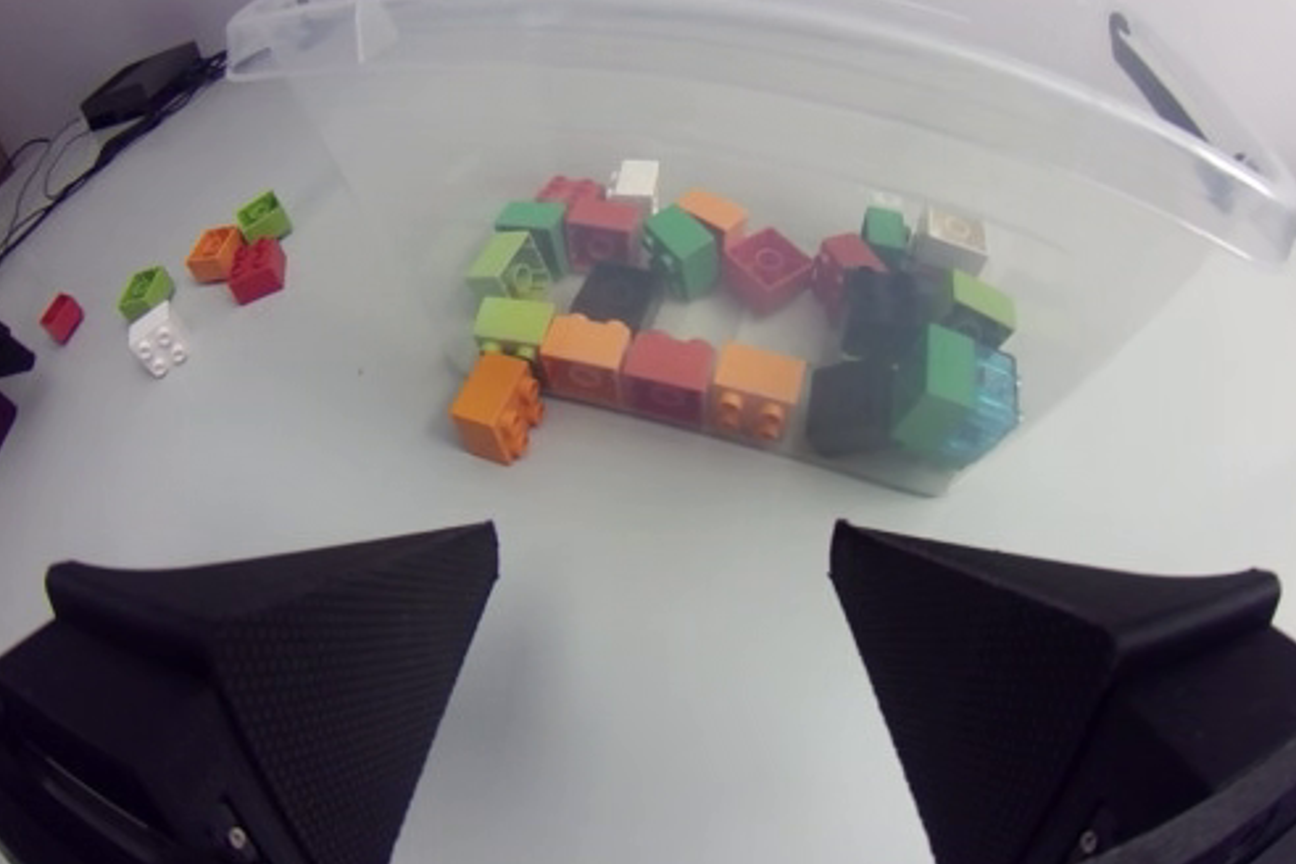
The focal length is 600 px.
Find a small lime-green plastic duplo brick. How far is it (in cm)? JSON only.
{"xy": [264, 225], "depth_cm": 30.8}
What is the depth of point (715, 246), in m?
0.150
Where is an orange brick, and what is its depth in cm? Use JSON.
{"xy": [757, 375], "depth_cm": 19.3}
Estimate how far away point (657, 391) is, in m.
0.224
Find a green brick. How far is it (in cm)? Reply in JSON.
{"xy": [680, 243], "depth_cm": 15.3}
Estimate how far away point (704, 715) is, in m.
0.179
